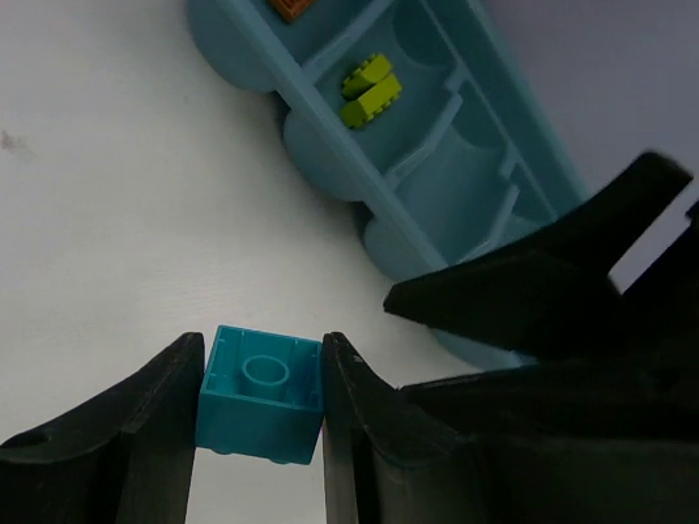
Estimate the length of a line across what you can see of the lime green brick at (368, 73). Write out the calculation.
Physical size: about 5.9 cm
Opposite edges: (342, 95), (387, 59)
Apparent size = sqrt((387 - 342)^2 + (95 - 59)^2) = 58 px
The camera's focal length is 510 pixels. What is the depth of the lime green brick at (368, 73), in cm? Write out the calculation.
Depth = focal length * physical size / apparent size = 510 * 5.9 / 58 = 51.9 cm
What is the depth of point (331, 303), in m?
0.471
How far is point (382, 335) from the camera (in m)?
0.505
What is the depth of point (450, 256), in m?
0.524
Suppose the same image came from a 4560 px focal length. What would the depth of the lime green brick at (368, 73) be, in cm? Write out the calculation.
Depth = focal length * physical size / apparent size = 4560 * 5.9 / 58 = 463.9 cm
